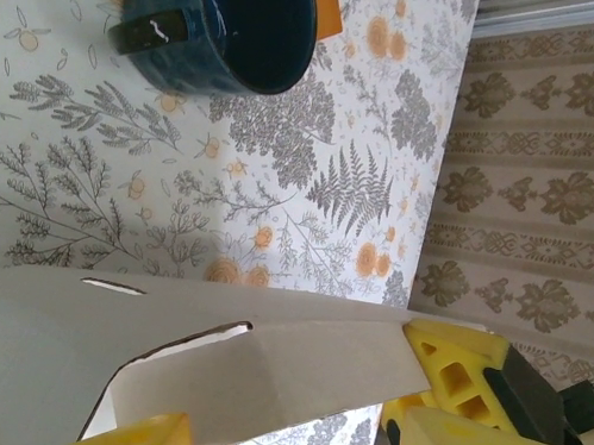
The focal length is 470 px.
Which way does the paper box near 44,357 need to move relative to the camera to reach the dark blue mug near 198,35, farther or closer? farther
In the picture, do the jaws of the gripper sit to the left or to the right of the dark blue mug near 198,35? right
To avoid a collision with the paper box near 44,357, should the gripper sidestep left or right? right
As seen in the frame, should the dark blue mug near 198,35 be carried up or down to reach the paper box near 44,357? down
